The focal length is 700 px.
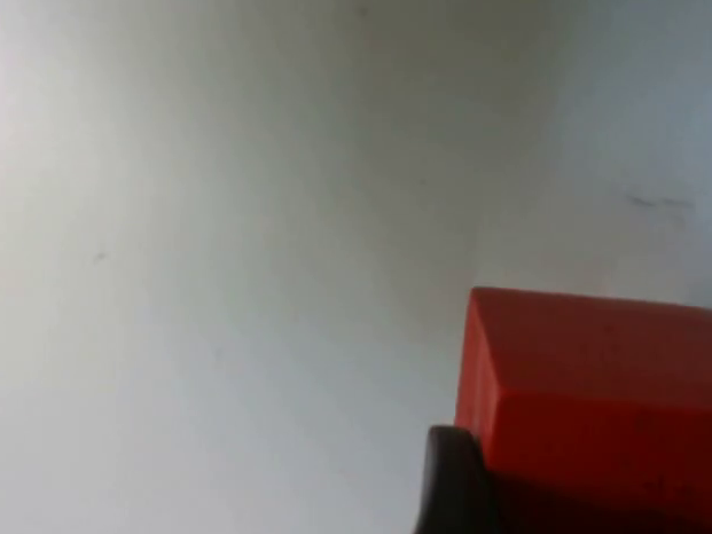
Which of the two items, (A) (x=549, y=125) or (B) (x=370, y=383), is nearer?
(A) (x=549, y=125)

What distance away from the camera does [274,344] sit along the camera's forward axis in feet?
0.702

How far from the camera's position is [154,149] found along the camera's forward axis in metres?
0.202

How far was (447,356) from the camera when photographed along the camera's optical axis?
0.204 m

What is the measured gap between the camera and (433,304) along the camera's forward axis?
0.200 meters

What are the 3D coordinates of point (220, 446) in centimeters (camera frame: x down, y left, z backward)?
(5.9, 4.5, -22.9)

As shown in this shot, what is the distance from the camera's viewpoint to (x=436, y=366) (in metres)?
0.205

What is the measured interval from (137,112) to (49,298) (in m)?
0.069

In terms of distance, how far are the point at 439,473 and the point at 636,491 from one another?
1.04 inches

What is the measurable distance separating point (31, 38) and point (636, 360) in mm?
179

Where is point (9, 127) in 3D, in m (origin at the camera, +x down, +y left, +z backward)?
(-0.041, 0.102, -0.208)

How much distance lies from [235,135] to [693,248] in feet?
0.410

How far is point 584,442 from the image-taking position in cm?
9.4

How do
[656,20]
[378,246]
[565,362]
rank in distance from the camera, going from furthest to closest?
[378,246], [656,20], [565,362]

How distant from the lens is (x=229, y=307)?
21.3 cm

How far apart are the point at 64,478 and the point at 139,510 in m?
0.029

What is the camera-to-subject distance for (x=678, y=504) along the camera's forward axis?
9.4 centimetres

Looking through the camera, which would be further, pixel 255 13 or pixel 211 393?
pixel 211 393

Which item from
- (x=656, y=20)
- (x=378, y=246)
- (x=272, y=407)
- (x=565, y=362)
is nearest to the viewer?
(x=565, y=362)

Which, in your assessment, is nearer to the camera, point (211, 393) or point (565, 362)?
point (565, 362)

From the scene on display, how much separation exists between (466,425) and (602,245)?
80mm

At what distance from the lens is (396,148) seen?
189 millimetres

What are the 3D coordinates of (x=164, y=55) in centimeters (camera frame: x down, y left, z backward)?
(-5.7, 5.2, -19.3)
